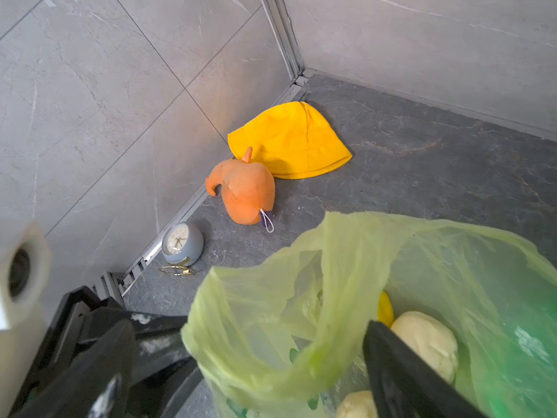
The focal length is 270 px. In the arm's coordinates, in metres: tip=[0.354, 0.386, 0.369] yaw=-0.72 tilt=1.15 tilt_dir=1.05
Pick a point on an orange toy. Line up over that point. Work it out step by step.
Orange toy: at (245, 189)
Going straight down, the gripper lands at: (365, 377)
Gap right in the picture ≈ -0.139 m
Gap up in the picture ≈ 0.263 m
Picture right, in the arm's axes = (cos(yaw), sin(yaw)) = (cos(-0.72), sin(-0.72)) = (0.752, -0.659)
Picture up, in the arm's axes = (-sin(yaw), cos(yaw)) = (0.659, 0.752)
Move = gap right × picture right + gap up × picture up = -0.139 × (0.752, -0.659) + 0.263 × (0.659, 0.752) = (0.069, 0.289) m
New position = tip + move = (0.354, 0.386) + (0.069, 0.289) = (0.423, 0.675) m
Distance to move = √(0.069² + 0.289²) = 0.297 m
Lined up before moving (within 0.02 m)? 0.297 ≥ 0.02, so no
